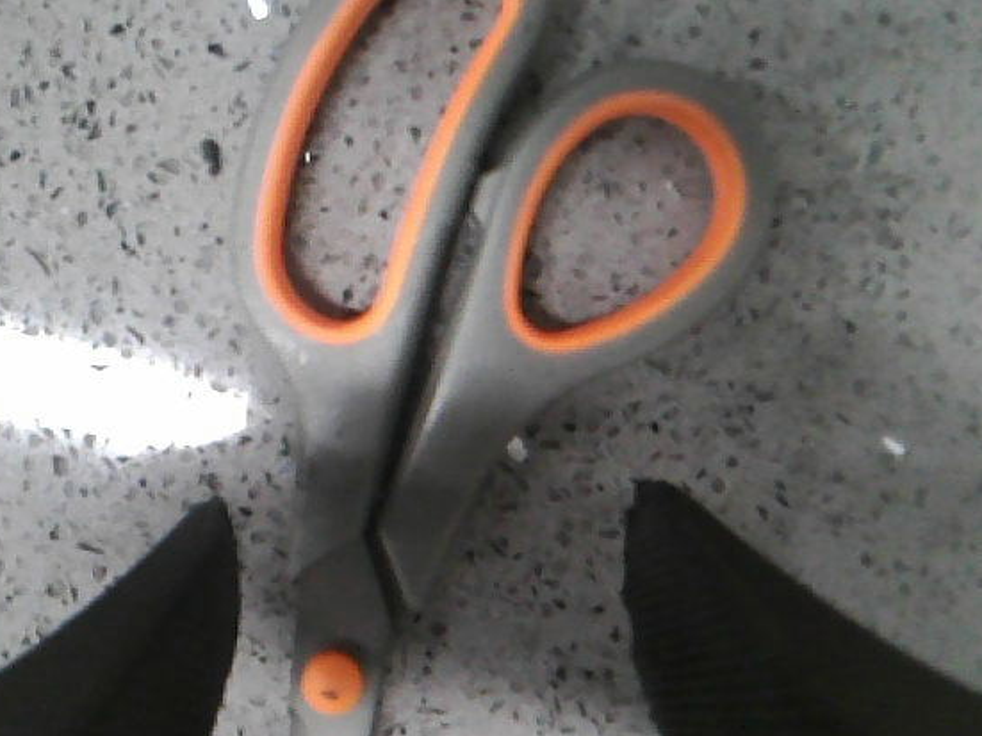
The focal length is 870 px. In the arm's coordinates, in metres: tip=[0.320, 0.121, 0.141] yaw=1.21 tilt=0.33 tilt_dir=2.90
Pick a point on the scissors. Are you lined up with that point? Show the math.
Scissors: at (385, 490)
Where the gripper would land: (446, 522)
Error right in the picture ≈ -0.010 m
Error up in the picture ≈ 0.005 m
Picture right, in the arm's axes = (cos(yaw), sin(yaw)) = (cos(1.21), sin(1.21)) = (0.353, 0.936)
Picture up, in the arm's axes = (-sin(yaw), cos(yaw)) = (-0.936, 0.353)
Move = error right × picture right + error up × picture up = -0.010 × (0.353, 0.936) + 0.005 × (-0.936, 0.353) = (-0.008, -0.008) m
Target = tip + move = (0.320, 0.121) + (-0.008, -0.008) = (0.312, 0.113) m
Length of the move = √((-0.008)² + (-0.008)²) = 0.011 m
Lined up (within 0.02 m)? 0.011 < 0.02, so yes
